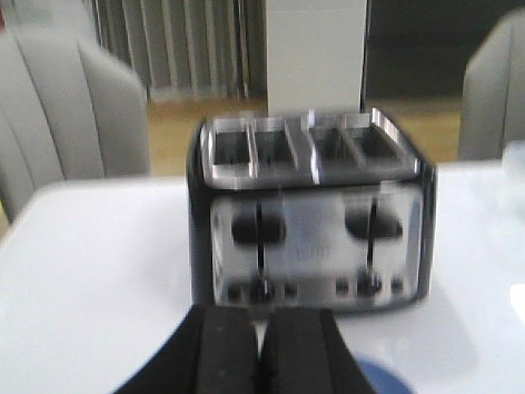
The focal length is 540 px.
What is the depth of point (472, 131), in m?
1.70
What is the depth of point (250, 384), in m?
0.09
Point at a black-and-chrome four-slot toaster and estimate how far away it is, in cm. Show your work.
Location: (311, 204)
Endpoints: (190, 216), (433, 208)
Apparent size = √((433 - 190)² + (216 - 208)²) = 243 px
Actual size ≈ 24.3 cm
Distance = focal length · actual size / apparent size = 540 · 24.3 / 243 = 54.0 cm
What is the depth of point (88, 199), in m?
0.90
